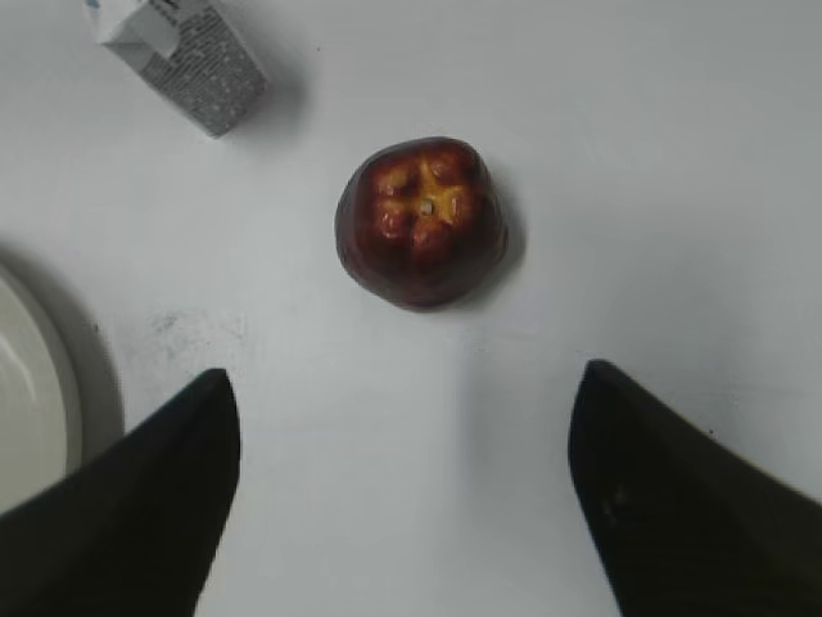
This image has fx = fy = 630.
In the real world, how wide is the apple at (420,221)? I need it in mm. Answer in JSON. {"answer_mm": 60}
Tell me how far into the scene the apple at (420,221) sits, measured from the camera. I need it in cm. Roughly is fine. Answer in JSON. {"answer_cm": 20}
